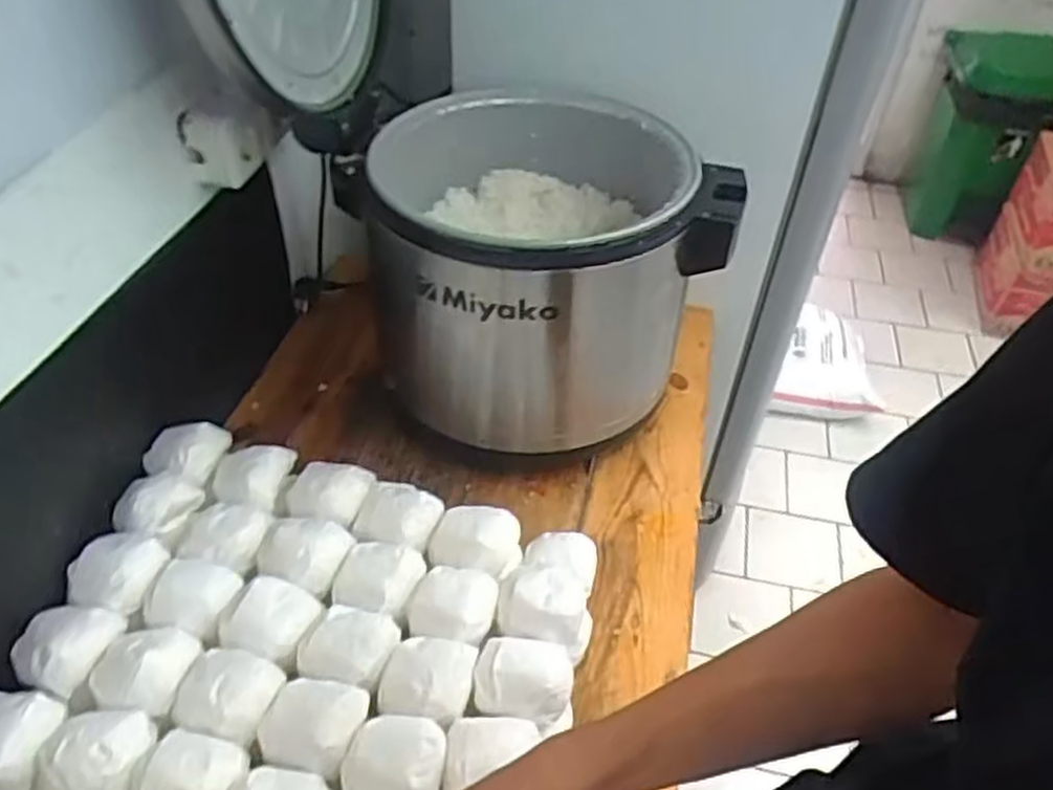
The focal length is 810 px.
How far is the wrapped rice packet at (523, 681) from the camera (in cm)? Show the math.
Edge pixels: (474, 681), (574, 681)
Real size ≈ 8.6 cm
Size in pixels = 574 - 474 = 100 px
Depth = focal length · real size / size in pixels = 810 · 8.6 / 100 = 69.7 cm
